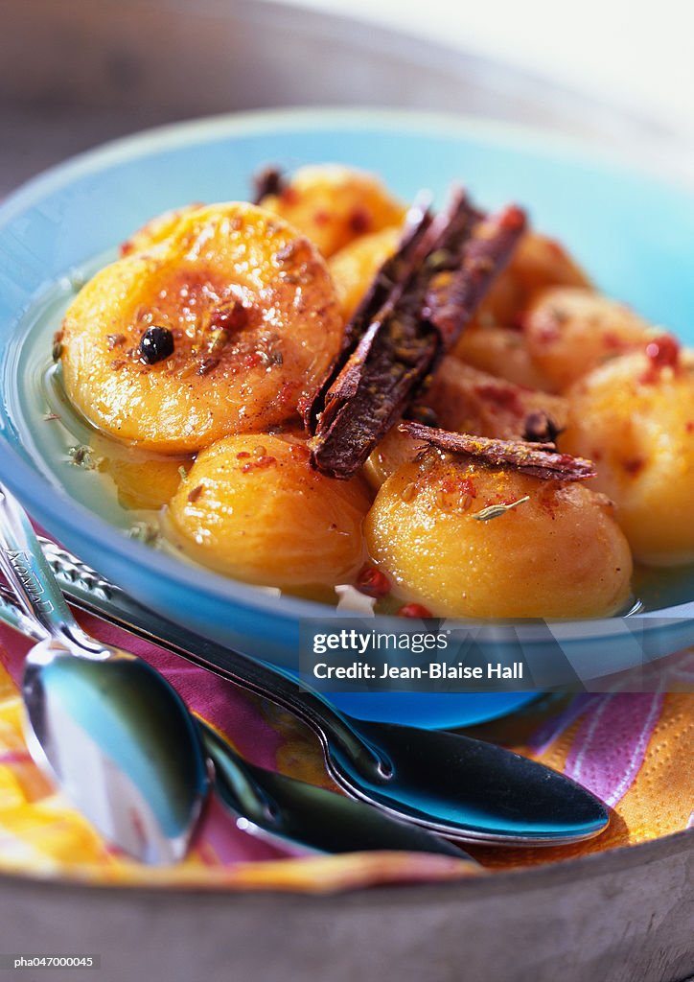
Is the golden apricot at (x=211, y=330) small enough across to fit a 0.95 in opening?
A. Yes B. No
B
